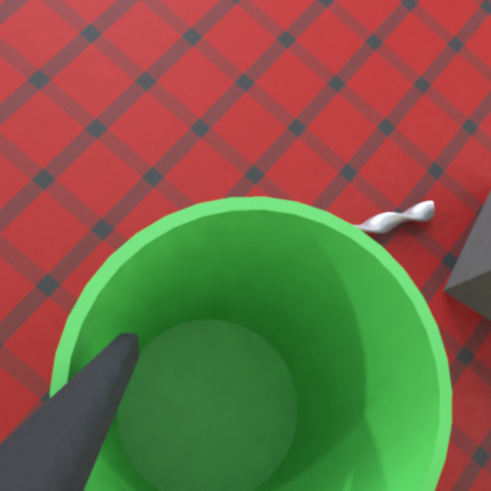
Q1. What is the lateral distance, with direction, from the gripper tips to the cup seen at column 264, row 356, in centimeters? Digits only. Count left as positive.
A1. +2.8

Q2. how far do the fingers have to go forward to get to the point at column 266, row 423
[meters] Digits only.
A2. 0.054

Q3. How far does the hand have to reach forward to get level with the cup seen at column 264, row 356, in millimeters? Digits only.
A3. 66

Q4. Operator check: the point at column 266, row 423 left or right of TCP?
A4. left

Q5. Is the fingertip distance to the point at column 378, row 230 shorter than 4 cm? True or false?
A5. False

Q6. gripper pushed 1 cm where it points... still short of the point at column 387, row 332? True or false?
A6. True

